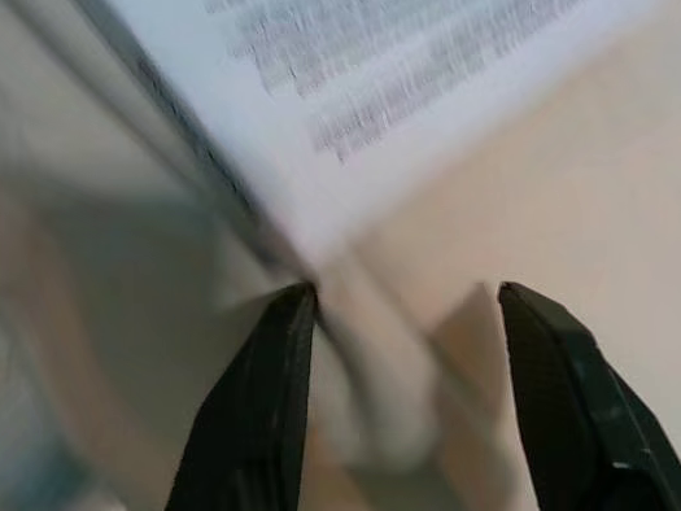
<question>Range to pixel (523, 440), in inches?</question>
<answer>around 3.7 in</answer>
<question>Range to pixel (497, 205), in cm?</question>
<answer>around 11.3 cm</answer>
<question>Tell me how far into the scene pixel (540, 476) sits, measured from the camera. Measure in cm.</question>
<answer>around 8.6 cm</answer>
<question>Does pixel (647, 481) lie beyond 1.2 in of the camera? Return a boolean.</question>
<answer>true</answer>
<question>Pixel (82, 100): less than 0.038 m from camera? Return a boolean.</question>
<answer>false</answer>
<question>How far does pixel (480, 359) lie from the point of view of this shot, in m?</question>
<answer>around 0.110 m</answer>
